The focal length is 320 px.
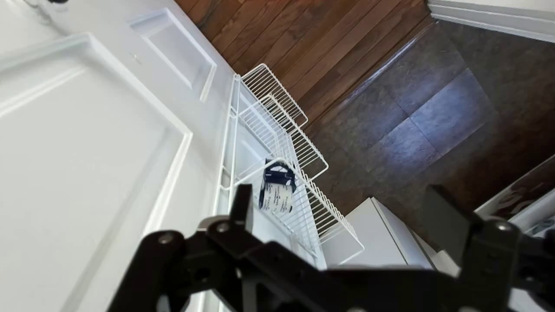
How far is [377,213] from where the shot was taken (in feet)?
5.089

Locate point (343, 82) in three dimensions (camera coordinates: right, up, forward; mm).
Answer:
(264, 316, 1328)

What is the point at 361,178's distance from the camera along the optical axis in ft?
5.238

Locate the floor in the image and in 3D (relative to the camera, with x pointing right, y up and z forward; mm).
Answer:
(329, 48), at (196, 433, 1253)

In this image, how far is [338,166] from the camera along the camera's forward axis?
1.555 metres

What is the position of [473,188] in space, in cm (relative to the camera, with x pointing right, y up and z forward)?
(99.9, -15.6, 164.4)

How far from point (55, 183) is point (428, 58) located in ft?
4.538

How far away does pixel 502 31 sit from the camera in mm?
893

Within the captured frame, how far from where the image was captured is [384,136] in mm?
1489

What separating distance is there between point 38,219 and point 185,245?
229 mm

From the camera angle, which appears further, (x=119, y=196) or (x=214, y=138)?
(x=214, y=138)

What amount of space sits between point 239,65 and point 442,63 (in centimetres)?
84.1

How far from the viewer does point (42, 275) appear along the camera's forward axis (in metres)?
0.240

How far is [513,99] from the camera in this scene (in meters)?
1.429

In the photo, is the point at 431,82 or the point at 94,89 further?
the point at 431,82

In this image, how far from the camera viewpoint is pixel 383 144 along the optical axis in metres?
1.510

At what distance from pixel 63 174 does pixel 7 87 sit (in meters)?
0.109

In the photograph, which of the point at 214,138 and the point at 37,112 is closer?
the point at 37,112

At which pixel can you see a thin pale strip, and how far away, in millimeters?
[390, 61], 1307 millimeters
